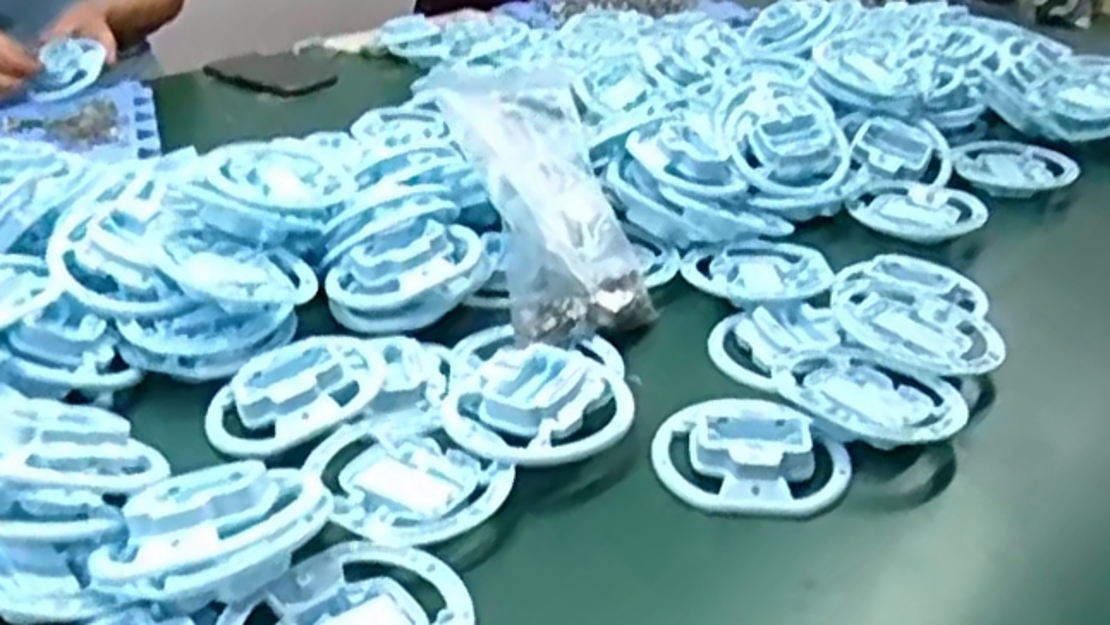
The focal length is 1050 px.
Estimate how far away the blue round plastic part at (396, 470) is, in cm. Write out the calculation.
Endpoints: (302, 467), (516, 468)
Actual size ≈ 10.9 cm
Size in pixels = √((516 − 302)² + (468 − 467)²) = 214 px
Distance from the camera = focal length × actual size ÷ size in pixels = 1050 × 10.9 ÷ 214 = 53.5 cm
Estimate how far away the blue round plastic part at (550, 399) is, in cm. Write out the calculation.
Endpoints: (440, 406), (636, 406)
Actual size ≈ 10.8 cm
Size in pixels = 636 − 440 = 196 px
Distance from the camera = focal length × actual size ÷ size in pixels = 1050 × 10.8 ÷ 196 = 57.9 cm
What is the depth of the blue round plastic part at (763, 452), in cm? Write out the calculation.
Endpoints: (649, 451), (851, 463)
Actual size ≈ 10.8 cm
Size in pixels = √((851 − 649)² + (463 − 451)²) = 202 px
Distance from the camera = focal length × actual size ÷ size in pixels = 1050 × 10.8 ÷ 202 = 56.1 cm
